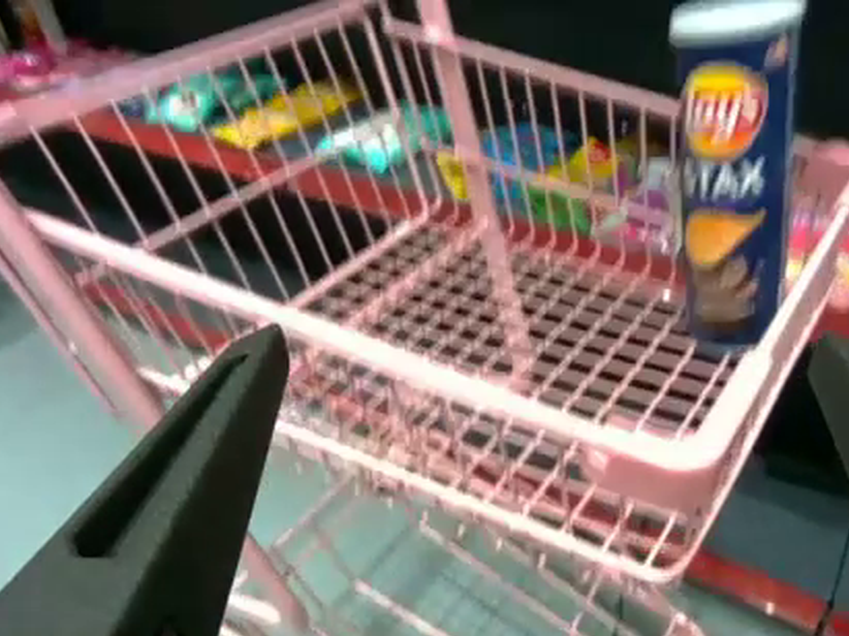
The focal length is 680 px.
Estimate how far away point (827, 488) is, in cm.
98.0
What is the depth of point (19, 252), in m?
0.366
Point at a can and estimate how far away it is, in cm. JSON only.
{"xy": [732, 176], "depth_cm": 38.9}
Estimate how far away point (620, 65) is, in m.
0.924
